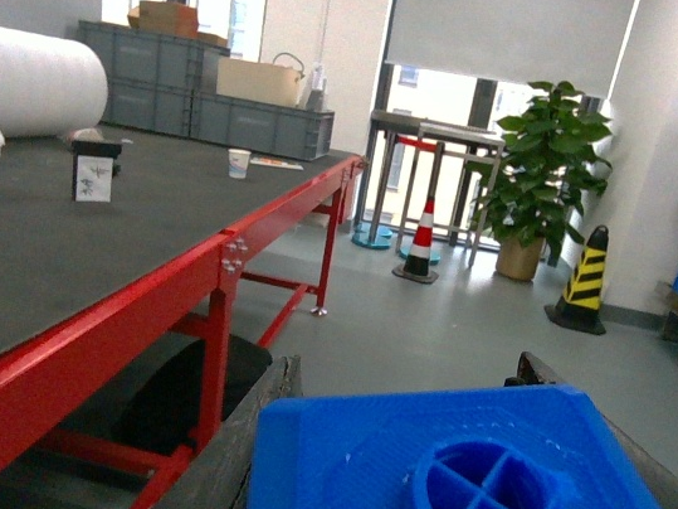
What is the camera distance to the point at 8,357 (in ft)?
1.87

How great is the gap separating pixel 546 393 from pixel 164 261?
0.90m

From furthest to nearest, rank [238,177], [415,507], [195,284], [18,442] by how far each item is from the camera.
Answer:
[238,177], [195,284], [18,442], [415,507]

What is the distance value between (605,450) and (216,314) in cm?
116.0

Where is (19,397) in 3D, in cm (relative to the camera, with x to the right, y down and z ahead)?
(-33.6, 15.1, 55.0)

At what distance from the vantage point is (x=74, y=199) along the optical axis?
1.16 m

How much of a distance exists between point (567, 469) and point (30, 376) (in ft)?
2.05

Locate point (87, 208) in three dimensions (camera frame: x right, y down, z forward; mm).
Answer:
(-543, -100, 1120)

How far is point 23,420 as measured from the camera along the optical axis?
56.3 cm

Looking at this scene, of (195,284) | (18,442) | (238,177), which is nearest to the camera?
(18,442)

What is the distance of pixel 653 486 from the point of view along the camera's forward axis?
2.33 inches

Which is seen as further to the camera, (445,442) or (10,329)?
(10,329)

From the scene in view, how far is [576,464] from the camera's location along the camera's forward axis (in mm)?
62

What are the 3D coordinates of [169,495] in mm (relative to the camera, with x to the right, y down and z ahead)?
(-20, 29, 62)

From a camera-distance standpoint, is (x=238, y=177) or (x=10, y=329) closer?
(x=10, y=329)

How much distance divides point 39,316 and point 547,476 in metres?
0.72

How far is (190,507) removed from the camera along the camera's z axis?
0.203 ft

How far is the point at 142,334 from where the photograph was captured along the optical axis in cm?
79.9

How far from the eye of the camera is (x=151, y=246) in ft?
3.15

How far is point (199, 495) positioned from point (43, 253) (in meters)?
0.92

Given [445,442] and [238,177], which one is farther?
[238,177]

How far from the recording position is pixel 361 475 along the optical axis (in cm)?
6.1
